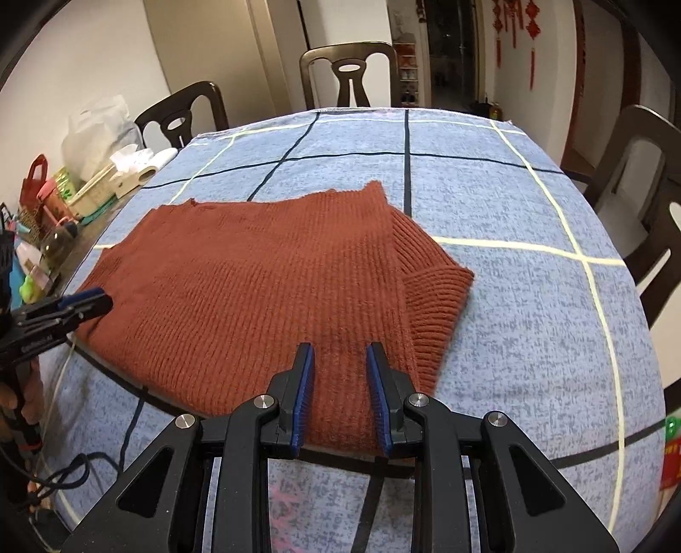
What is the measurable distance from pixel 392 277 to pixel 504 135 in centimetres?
38.1

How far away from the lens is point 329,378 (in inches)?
4.65

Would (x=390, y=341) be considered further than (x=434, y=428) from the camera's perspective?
Yes

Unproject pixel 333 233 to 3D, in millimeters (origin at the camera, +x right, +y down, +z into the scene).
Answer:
(-3, -38, 185)

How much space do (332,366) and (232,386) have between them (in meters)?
0.053

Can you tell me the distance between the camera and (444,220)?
196mm

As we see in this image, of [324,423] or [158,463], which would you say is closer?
[158,463]

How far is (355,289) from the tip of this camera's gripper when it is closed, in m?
0.040

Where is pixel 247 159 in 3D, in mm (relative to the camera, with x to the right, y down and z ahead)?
(-137, -191, 348)

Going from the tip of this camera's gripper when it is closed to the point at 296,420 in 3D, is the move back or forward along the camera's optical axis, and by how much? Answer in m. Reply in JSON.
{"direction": "back", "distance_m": 0.057}

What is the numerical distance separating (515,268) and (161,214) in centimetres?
36.7

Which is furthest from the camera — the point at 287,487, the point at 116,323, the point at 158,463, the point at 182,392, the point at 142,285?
the point at 142,285

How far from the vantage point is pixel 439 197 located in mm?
217

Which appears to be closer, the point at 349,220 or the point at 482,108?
the point at 349,220

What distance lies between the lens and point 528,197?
20.3cm

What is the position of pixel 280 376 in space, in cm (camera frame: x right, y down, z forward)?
(-2.2, 3.4, 9.3)

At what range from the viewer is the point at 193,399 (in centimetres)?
11.9

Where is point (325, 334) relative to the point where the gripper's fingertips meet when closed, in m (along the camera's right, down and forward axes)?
(-0.007, -0.012, 0.004)

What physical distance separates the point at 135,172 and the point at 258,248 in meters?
0.551

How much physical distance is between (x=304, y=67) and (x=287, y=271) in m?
1.070

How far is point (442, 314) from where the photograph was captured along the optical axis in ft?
0.414

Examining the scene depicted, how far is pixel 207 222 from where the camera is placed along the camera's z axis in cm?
23.4

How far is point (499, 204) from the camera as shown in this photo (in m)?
0.200

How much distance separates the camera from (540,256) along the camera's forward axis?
0.515ft

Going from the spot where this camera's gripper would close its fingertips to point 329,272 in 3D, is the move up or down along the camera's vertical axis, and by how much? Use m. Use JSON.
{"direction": "up", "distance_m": 0.044}

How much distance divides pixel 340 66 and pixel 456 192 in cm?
96.4

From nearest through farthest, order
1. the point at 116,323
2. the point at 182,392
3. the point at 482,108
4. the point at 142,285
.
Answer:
the point at 182,392
the point at 116,323
the point at 142,285
the point at 482,108
